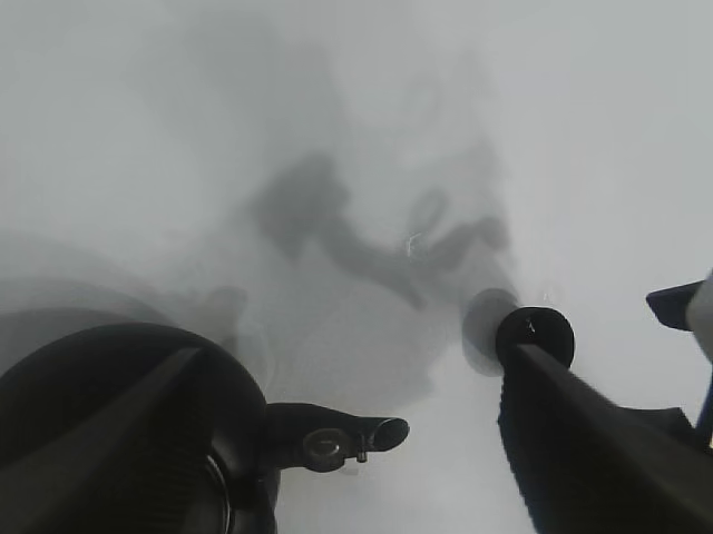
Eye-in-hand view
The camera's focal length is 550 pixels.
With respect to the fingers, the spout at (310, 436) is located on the left.
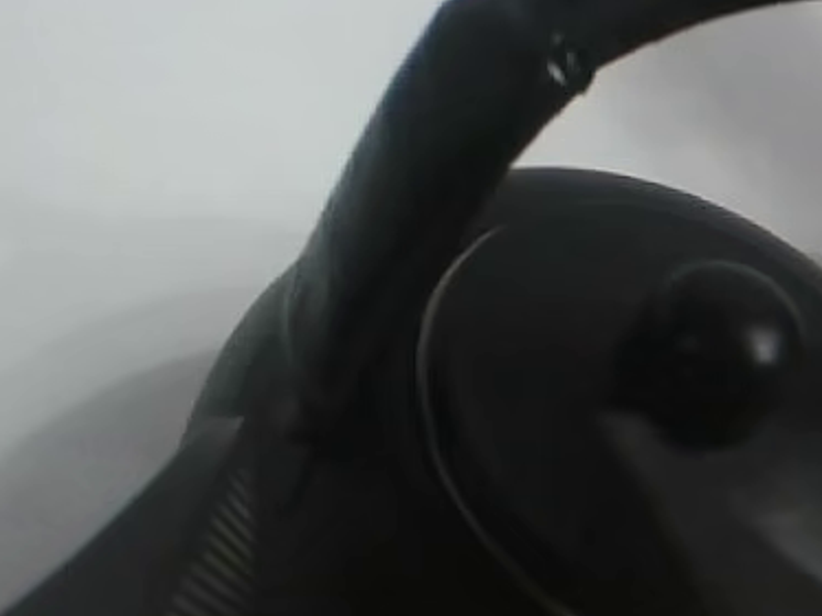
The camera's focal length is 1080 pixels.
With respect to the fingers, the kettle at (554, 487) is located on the right.
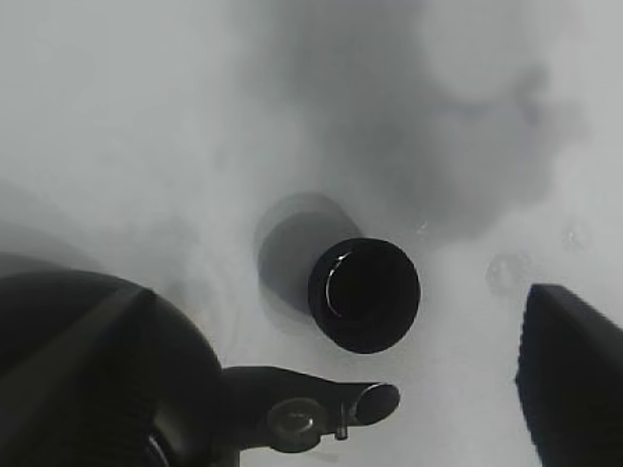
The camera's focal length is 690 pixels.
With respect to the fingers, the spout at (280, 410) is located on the left.
